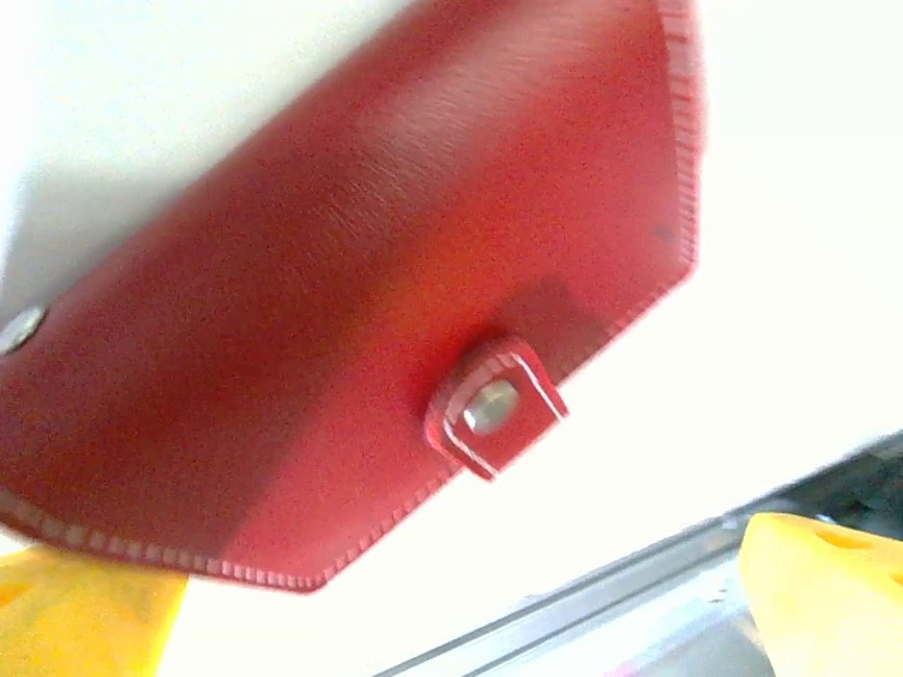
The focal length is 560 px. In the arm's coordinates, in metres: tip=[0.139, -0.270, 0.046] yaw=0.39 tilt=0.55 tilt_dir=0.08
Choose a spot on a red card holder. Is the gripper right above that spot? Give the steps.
Red card holder: pixel (349, 323)
Where the gripper would land: (400, 454)
Offset right in the picture ≈ -0.006 m
Offset up in the picture ≈ 0.033 m
Picture right, in the arm's axes = (cos(yaw), sin(yaw)) = (cos(0.39), sin(0.39)) = (0.925, 0.380)
Picture up, in the arm's axes = (-sin(yaw), cos(yaw)) = (-0.380, 0.925)
Move = offset right × picture right + offset up × picture up = -0.006 × (0.925, 0.380) + 0.033 × (-0.380, 0.925) = (-0.018, 0.028) m
Goal = tip + move = (0.139, -0.270) + (-0.018, 0.028) = (0.121, -0.242) m
Distance to move = √((-0.018)² + 0.028²) = 0.033 m
Lined up (within 0.02 m)? 0.033 ≥ 0.02, so no
